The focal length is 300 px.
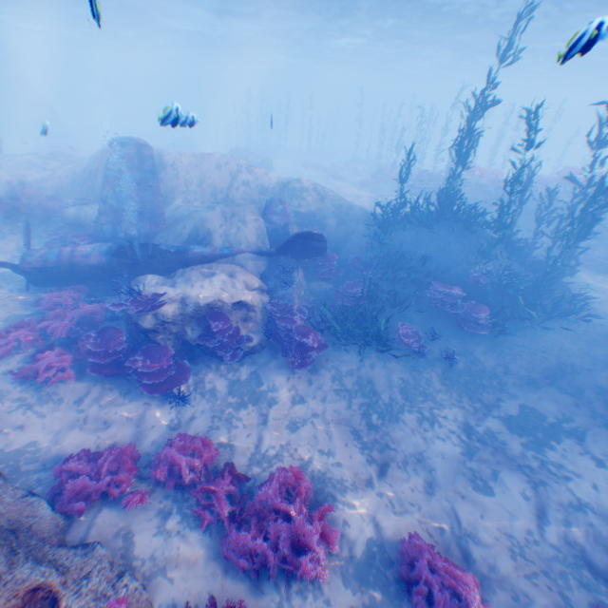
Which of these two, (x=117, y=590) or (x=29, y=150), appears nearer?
(x=117, y=590)

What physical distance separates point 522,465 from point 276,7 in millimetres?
34246

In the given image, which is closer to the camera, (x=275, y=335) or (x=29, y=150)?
(x=275, y=335)

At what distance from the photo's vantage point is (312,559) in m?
5.10

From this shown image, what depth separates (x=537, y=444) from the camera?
7.20 meters

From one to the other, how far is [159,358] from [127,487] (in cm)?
317

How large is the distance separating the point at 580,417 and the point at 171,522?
9512 millimetres

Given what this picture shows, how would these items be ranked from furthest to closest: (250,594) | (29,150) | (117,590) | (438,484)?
1. (29,150)
2. (438,484)
3. (250,594)
4. (117,590)

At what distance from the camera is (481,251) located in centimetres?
1138

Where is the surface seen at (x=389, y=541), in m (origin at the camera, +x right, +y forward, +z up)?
(1.65, 5.84, -4.55)

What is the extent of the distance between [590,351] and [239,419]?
34.8 feet

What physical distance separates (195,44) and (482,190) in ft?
154

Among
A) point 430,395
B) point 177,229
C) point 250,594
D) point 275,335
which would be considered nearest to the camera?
point 250,594

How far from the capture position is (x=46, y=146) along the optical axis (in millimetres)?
31531

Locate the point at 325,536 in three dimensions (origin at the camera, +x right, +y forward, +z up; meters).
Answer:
(0.39, 5.52, -4.22)

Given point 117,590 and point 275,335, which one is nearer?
point 117,590

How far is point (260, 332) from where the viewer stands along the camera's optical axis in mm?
10188

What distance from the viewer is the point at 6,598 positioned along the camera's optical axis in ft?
11.9

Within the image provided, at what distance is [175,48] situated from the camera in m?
49.6

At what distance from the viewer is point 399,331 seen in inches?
401

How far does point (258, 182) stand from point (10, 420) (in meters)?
13.1

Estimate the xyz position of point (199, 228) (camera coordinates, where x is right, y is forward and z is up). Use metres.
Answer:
(-4.01, 11.60, 2.88)

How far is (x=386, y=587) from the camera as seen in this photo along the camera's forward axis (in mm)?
5082
